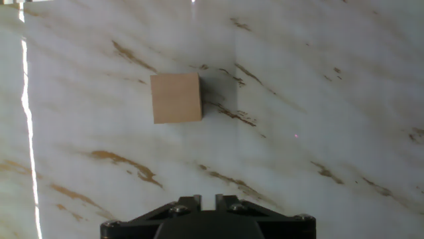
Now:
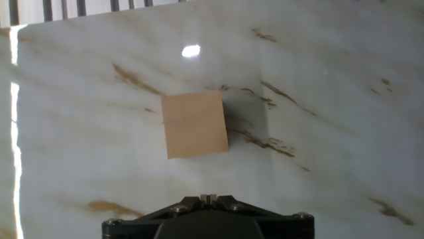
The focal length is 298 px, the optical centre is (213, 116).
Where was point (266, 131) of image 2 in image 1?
[236, 104]
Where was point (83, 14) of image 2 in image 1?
out of view
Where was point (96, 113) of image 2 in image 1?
[97, 81]
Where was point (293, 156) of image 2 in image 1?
[255, 125]
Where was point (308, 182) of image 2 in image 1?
[265, 147]
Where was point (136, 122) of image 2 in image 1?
[130, 91]
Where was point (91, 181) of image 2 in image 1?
[93, 136]
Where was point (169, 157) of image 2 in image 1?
[155, 122]
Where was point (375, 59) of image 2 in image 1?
[330, 51]
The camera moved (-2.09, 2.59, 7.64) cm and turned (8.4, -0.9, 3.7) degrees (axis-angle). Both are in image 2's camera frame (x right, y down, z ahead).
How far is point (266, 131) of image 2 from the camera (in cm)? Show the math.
In image 1: (236, 104)
Lens distortion: small
Without the rotation = (236, 104) rotated by (-8.4, 0.9, -3.7) degrees = (241, 146)
Disparity in x = 241 - 266 = -25 px
Pixels from centre = 241 - 213 = 28 px
Depth = (focal length * move right - pixels from centre * move ahead) / disparity = (298 * (-2.09) - 28 * 7.64) / (-25) = (-622.82 - 213.92) / (-25) = -836.74 / (-25) = 33.5 cm
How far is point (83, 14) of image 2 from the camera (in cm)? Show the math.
In image 1: out of view, so can't triangulate
Depth: about 34.7 cm
